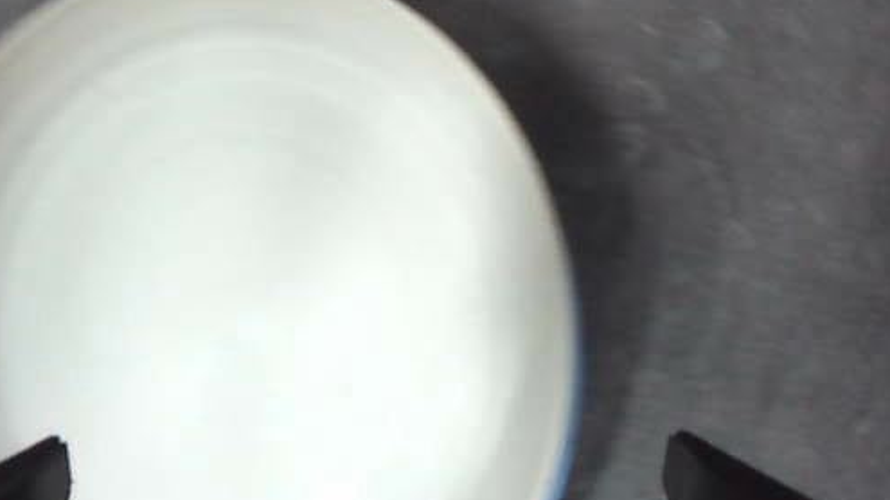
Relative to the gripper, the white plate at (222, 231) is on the left.
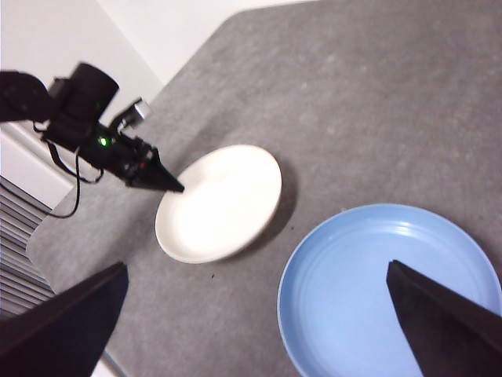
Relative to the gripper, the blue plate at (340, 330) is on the right.
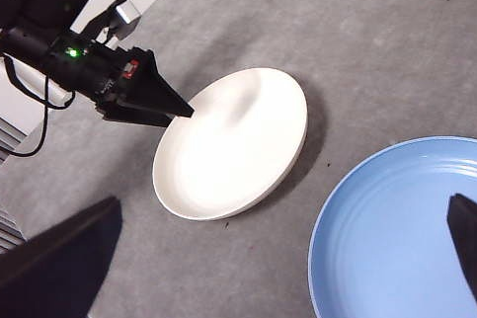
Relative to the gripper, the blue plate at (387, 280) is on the right.
